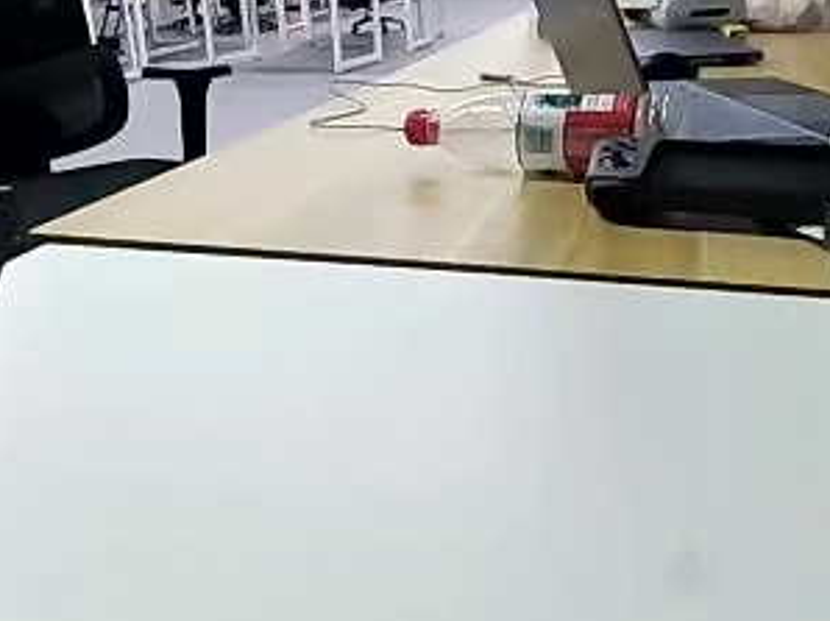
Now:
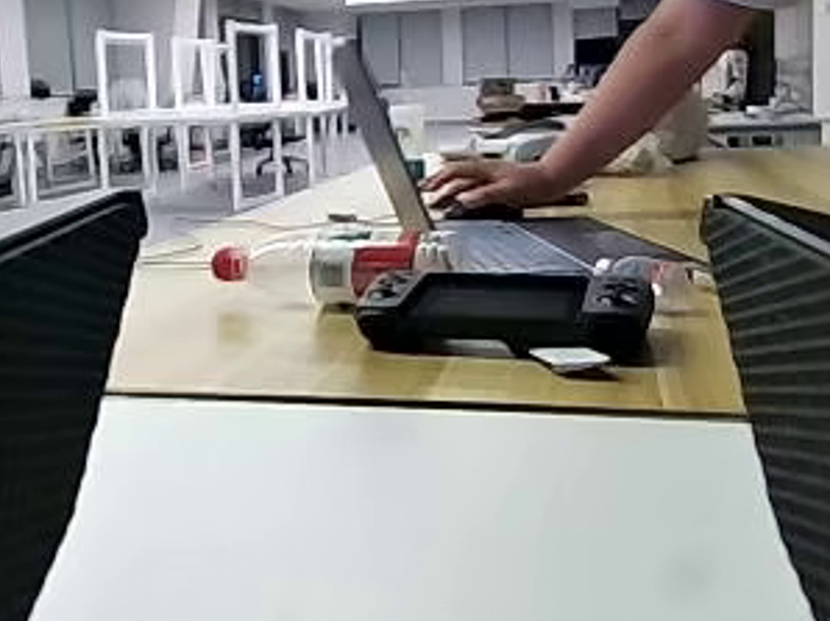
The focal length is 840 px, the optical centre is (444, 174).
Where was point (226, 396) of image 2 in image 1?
[469, 267]
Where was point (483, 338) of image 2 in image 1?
[723, 212]
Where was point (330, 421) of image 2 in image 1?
[595, 298]
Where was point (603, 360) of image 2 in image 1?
out of view
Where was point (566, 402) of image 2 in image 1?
out of view
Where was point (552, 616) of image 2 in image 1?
out of view
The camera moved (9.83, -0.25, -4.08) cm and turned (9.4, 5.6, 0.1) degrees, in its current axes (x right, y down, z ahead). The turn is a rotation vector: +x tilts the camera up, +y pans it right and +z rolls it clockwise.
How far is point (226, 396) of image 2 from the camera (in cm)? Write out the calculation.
Same point in image 1: (469, 267)
Lens distortion: small
Without the rotation = (469, 267) rotated by (-9.4, -5.6, -0.1) degrees = (386, 411)
Parallax in x = 386 - 226 = 160 px
Pixels from centre = 386 - 444 = -58 px
Depth = (focal length · move right - pixels from centre · move ahead) / parallax = (840 · 9.83 - (-58) · (-4.08)) / 160 = (8257.2 - 236.64) / 160 = 8020.56 / 160 = 50.1 cm
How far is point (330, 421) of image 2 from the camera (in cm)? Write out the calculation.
Same point in image 1: (595, 298)
Lens distortion: small
Without the rotation = (595, 298) rotated by (-9.4, -5.6, -0.1) degrees = (516, 441)
Parallax in x = 516 - 330 = 186 px
Pixels from centre = 516 - 444 = 72 px
Depth = (focal length · move right - pixels from centre · move ahead) / parallax = (840 · 9.83 - 72 · (-4.08)) / 186 = (8257.2 - (-293.76)) / 186 = 8550.96 / 186 = 46.0 cm
